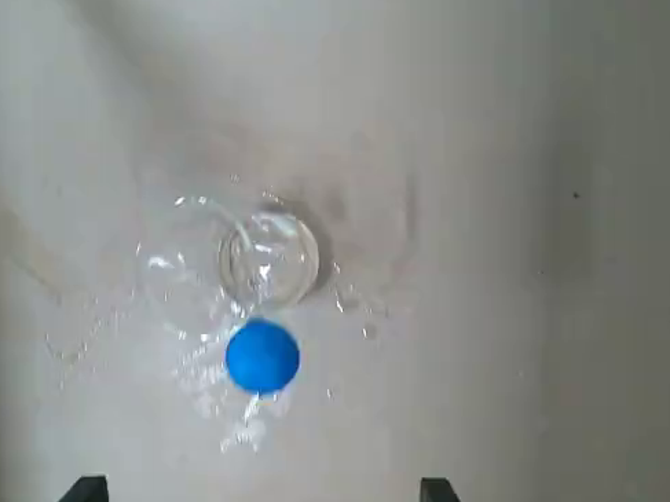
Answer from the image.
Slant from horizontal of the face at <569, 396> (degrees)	0°
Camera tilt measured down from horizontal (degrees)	71°
